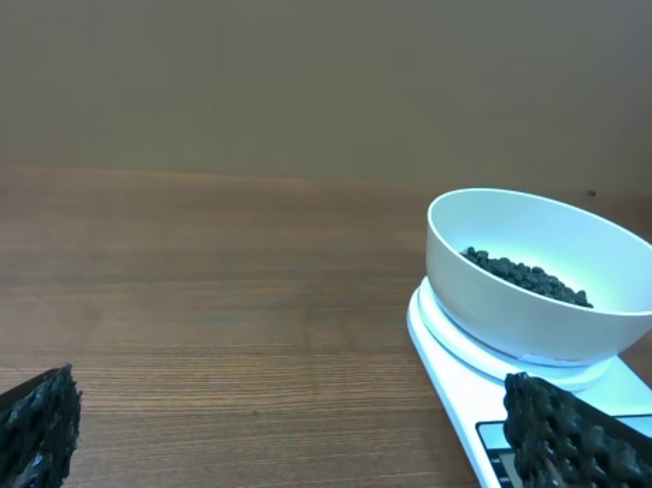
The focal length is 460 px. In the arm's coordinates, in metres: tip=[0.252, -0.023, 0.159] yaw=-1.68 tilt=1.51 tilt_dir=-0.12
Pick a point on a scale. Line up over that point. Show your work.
Scale: at (468, 367)
Where the gripper would land: below the picture
Error right in the picture ≈ 0.128 m
Error up in the picture ≈ 0.162 m
Picture right, in the arm's axes = (cos(yaw), sin(yaw)) = (cos(-1.68), sin(-1.68)) = (-0.109, -0.994)
Picture up, in the arm's axes = (-sin(yaw), cos(yaw)) = (0.994, -0.109)
Move = error right × picture right + error up × picture up = 0.128 × (-0.109, -0.994) + 0.162 × (0.994, -0.109) = (0.147, -0.145) m
Target = tip + move = (0.252, -0.023) + (0.147, -0.145) = (0.399, -0.168) m
Distance to move = √(0.147² + (-0.145)²) = 0.206 m
Lined up before moving (within 0.02 m)? 0.206 ≥ 0.02, so no
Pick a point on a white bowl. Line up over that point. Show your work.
White bowl: at (535, 231)
Where the gripper would land: below the picture
Error right in the picture ≈ 0.210 m
Error up in the picture ≈ 0.278 m
Picture right, in the arm's axes = (cos(yaw), sin(yaw)) = (cos(-1.68), sin(-1.68)) = (-0.109, -0.994)
Picture up, in the arm's axes = (-sin(yaw), cos(yaw)) = (0.994, -0.109)
Move = error right × picture right + error up × picture up = 0.210 × (-0.109, -0.994) + 0.278 × (0.994, -0.109) = (0.253, -0.239) m
Target = tip + move = (0.252, -0.023) + (0.253, -0.239) = (0.505, -0.262) m
Distance to move = √(0.253² + (-0.239)²) = 0.348 m
Lined up before moving (within 0.02 m)? 0.348 ≥ 0.02, so no
